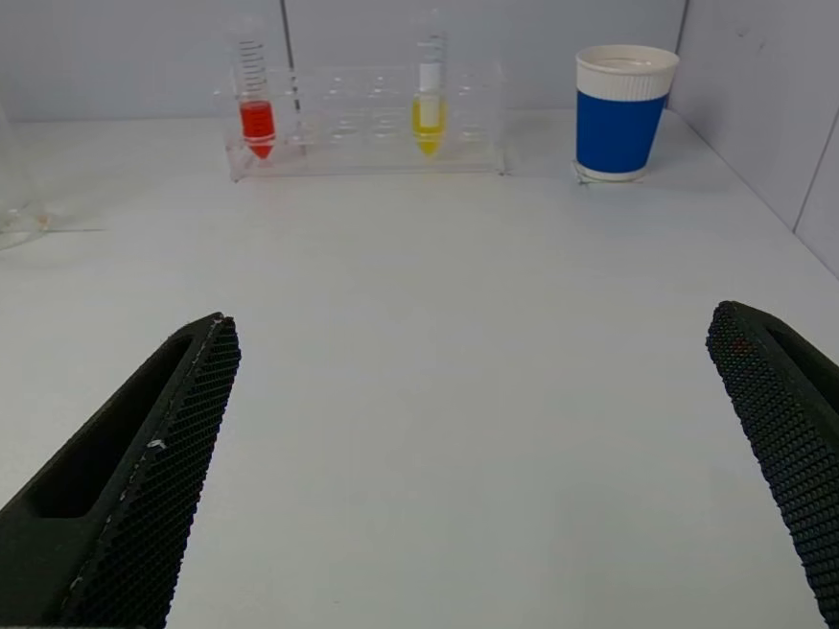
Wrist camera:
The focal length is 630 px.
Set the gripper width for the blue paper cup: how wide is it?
Maybe 6.3cm.
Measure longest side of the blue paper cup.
Somewhere around 10.9cm.
